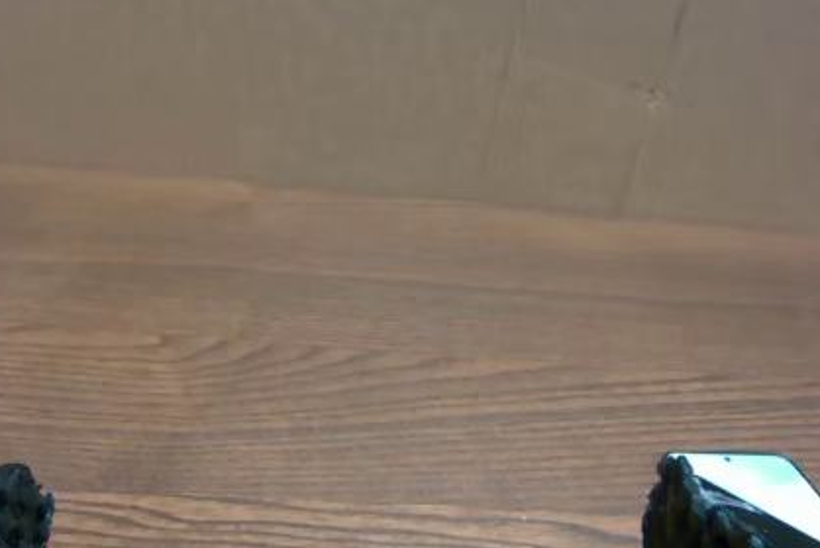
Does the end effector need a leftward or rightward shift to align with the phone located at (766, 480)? Right
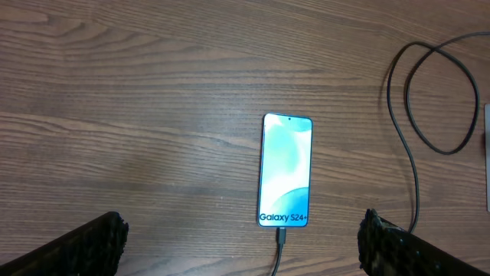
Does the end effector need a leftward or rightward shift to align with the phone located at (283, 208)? Right
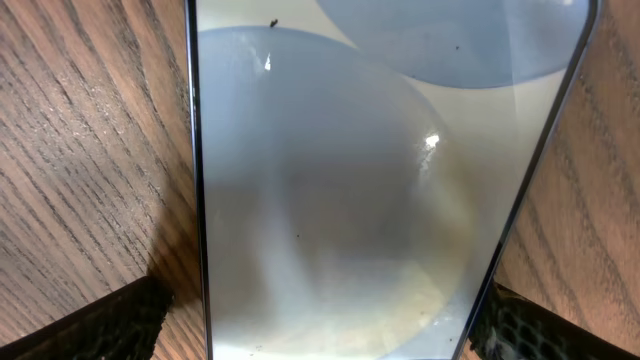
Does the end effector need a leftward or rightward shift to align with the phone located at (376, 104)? Right
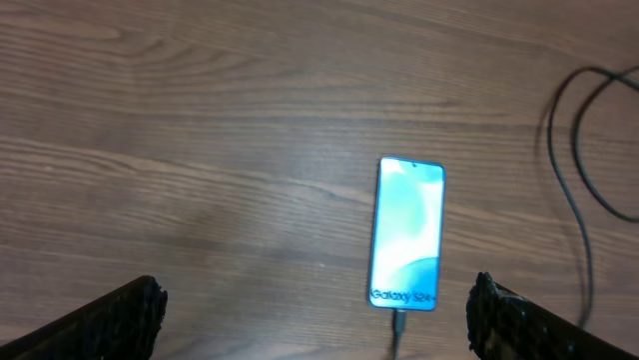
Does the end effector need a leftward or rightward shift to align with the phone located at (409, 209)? Right
